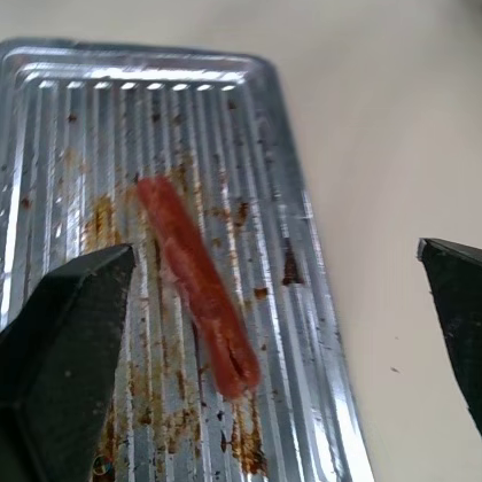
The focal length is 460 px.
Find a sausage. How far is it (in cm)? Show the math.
Position in the image: (196, 281)
Edges: (156, 177), (245, 391)
Size in pixels = √((245 − 156)² + (391 − 177)²) = 232 px
Real size ≈ 9.6 cm
Distance = focal length × real size ÷ size in pixels = 460 × 9.6 ÷ 232 = 19.0 cm
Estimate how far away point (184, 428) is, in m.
0.163
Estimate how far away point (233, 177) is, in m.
0.212
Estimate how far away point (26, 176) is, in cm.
18.9
